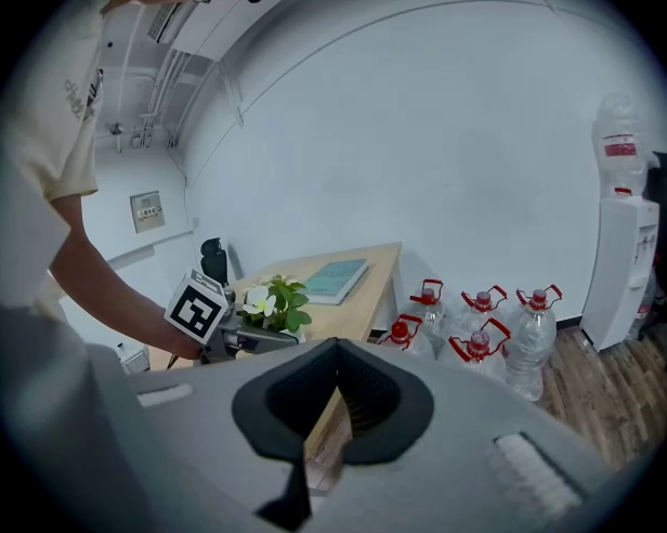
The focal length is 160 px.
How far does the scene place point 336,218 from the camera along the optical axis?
96.2cm

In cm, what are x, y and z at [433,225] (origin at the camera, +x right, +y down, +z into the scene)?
(49.5, -20.0, 72.0)

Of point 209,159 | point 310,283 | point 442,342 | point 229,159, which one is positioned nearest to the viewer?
point 310,283

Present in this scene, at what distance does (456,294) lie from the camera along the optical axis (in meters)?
0.77

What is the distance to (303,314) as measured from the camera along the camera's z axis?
0.815 ft

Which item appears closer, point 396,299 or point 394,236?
point 394,236

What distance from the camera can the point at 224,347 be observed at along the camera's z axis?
192 mm

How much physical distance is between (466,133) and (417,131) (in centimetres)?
22.8

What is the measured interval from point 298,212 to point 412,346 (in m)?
1.01

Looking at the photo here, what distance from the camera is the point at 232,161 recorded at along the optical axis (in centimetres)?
122.3

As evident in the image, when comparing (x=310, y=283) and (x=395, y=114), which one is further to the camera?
(x=395, y=114)

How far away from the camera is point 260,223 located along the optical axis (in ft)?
4.31

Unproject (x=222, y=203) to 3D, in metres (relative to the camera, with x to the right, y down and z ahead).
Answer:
(-1.193, -0.671, 1.502)

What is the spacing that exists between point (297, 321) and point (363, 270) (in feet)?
1.16

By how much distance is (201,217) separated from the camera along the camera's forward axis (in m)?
1.86

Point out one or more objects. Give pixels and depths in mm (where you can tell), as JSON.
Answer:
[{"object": "plant", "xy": [273, 303], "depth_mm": 229}, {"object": "water dispenser", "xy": [624, 238]}]

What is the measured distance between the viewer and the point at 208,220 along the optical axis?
1787 millimetres

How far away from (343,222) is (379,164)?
1.248 ft
